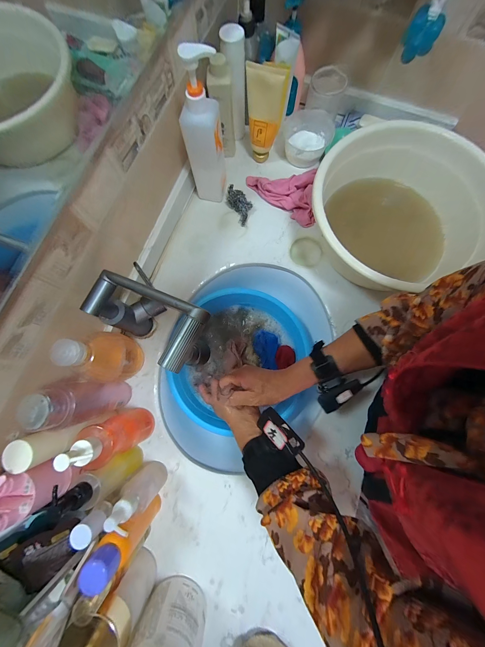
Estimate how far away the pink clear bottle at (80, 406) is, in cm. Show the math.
Edges: (16, 418), (129, 385)
Actual size ≈ 19.0 cm
Apparent size = sqrt((129 - 16)^2 + (418 - 385)^2) = 118 px
Focal length ≈ 230 px
Depth = focal length * actual size / apparent size = 230 * 19.0 / 118 = 37.0 cm
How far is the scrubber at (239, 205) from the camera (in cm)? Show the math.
Edges: (231, 184), (244, 226)
Actual size ≈ 10.2 cm
Apparent size = sqrt((244 - 231)^2 + (226 - 184)^2) = 44 px
Depth = focal length * actual size / apparent size = 230 * 10.2 / 44 = 53.3 cm
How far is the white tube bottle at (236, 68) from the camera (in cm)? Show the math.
Edges: (234, 22), (235, 139)
Actual size ≈ 25.0 cm
Apparent size = sqrt((235 - 234)^2 + (139 - 22)^2) = 117 px
Depth = focal length * actual size / apparent size = 230 * 25.0 / 117 = 49.1 cm
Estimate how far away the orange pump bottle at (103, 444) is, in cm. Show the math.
Edges: (55, 471), (151, 412)
Actual size ≈ 17.4 cm
Apparent size = sqrt((151 - 55)^2 + (471 - 412)^2) = 113 px
Depth = focal length * actual size / apparent size = 230 * 17.4 / 113 = 35.4 cm
